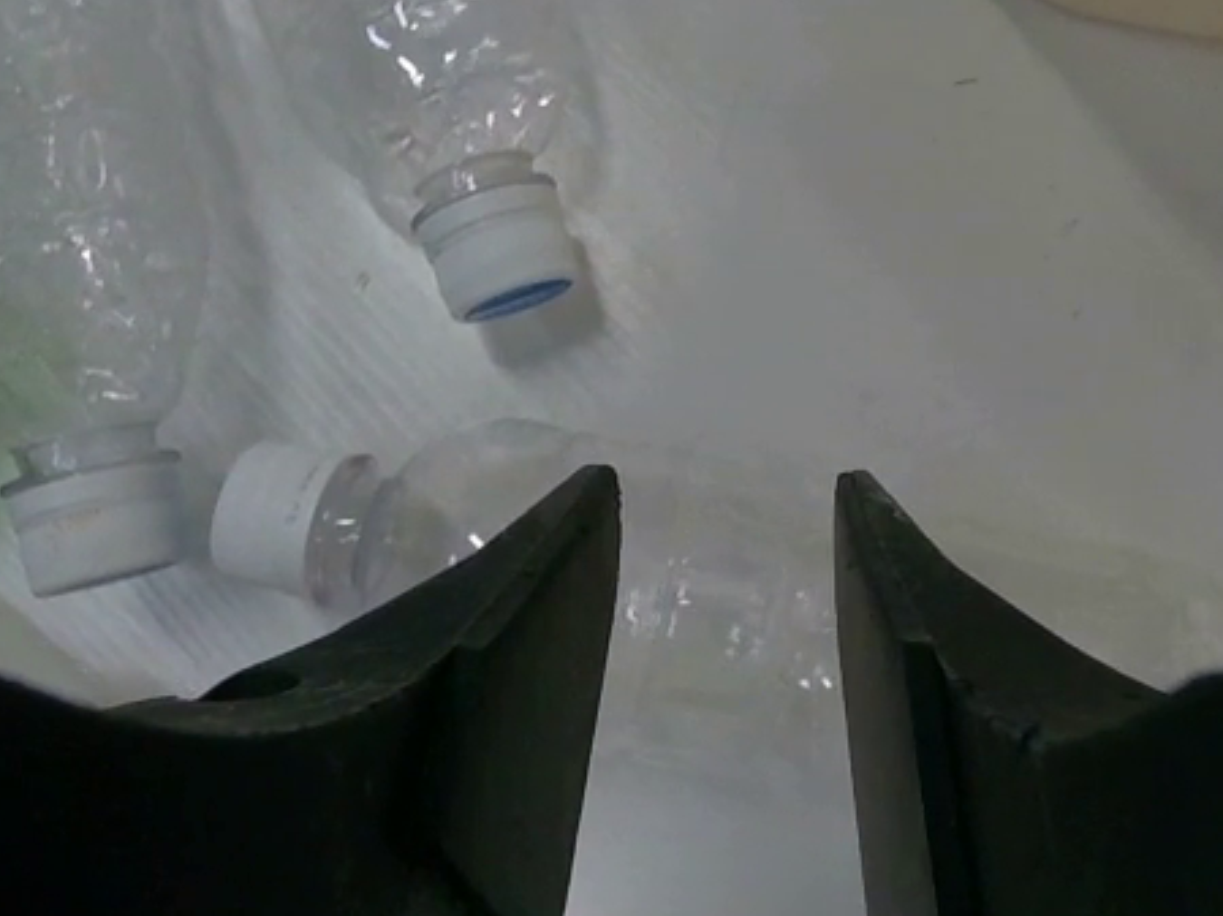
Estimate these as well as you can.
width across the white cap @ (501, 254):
1.1 inches
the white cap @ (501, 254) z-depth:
8.7 inches
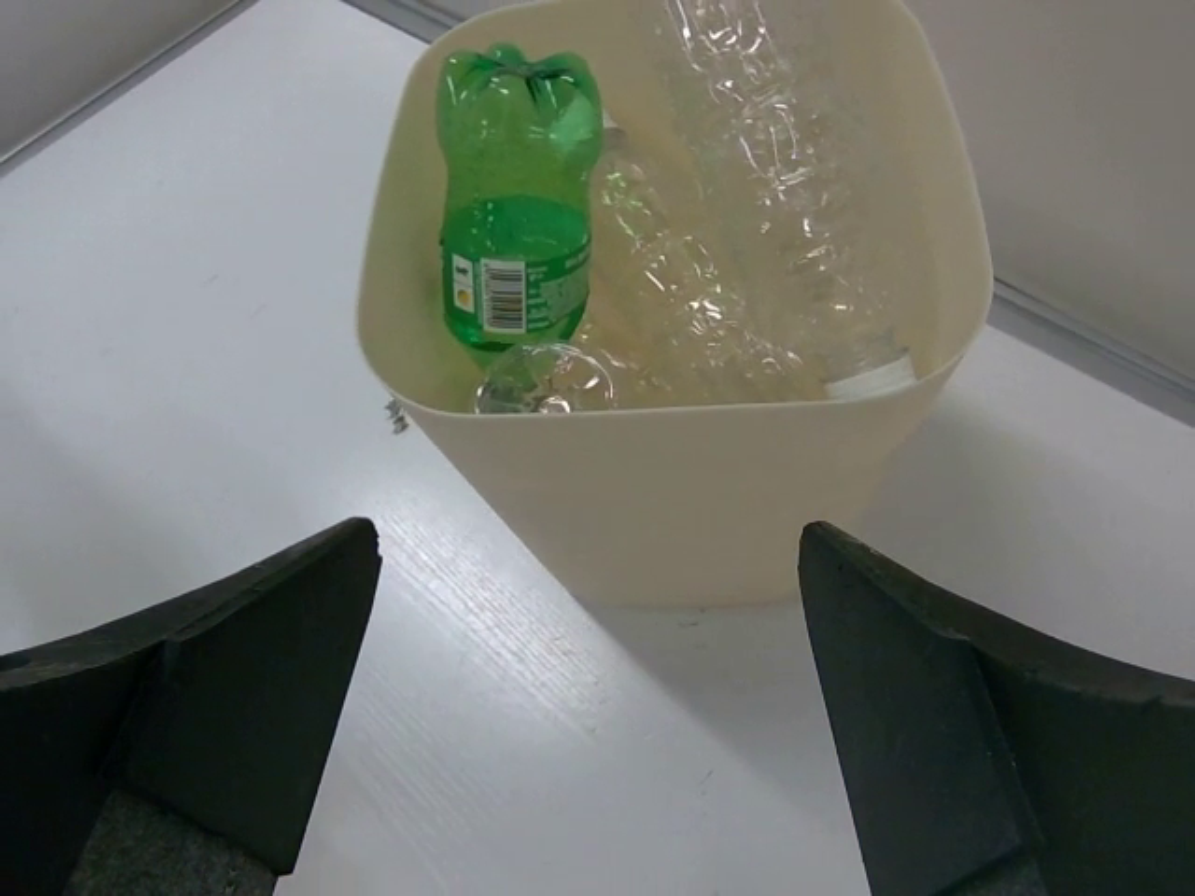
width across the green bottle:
2.1 inches
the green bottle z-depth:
9.9 inches
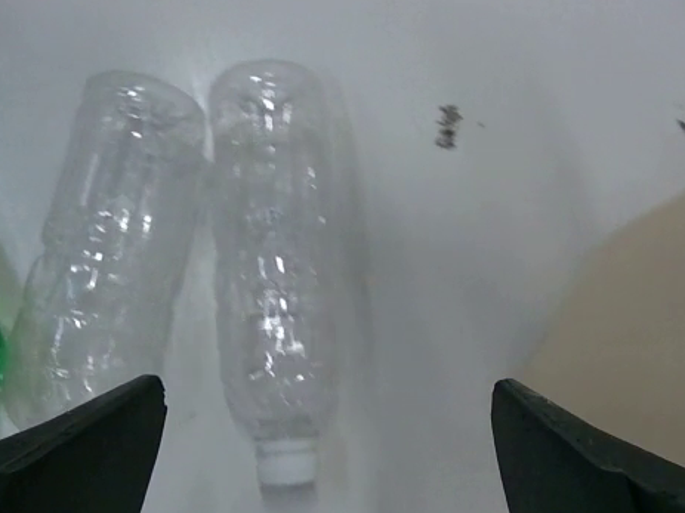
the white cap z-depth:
11.0 inches
